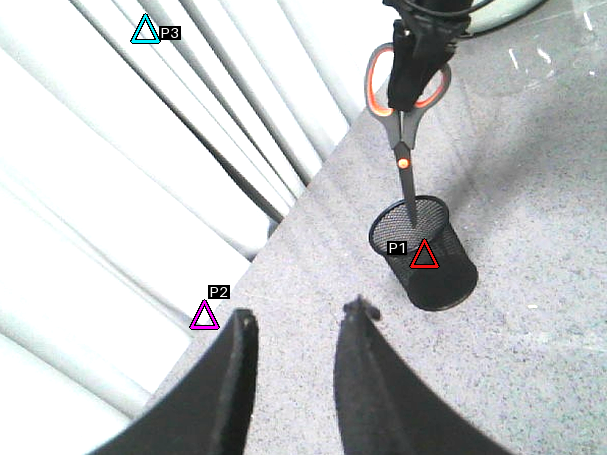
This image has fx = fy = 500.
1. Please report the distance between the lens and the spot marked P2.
0.771m
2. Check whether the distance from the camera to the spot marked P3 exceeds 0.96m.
no
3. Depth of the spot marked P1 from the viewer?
0.506m
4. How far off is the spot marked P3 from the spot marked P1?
0.492m
